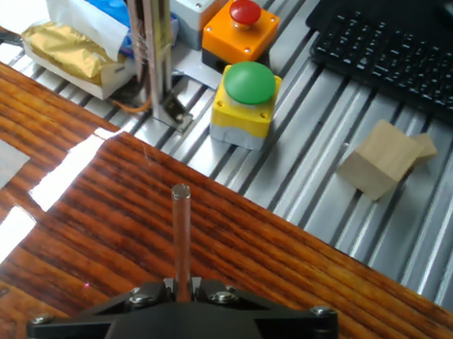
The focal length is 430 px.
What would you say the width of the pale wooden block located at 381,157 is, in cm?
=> 5.7
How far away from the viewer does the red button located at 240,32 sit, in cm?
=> 55.7
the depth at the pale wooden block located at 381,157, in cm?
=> 49.2
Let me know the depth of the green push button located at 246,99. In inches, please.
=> 19.3
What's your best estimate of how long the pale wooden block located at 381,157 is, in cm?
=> 8.0
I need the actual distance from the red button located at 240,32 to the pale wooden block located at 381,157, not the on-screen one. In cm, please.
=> 23.1
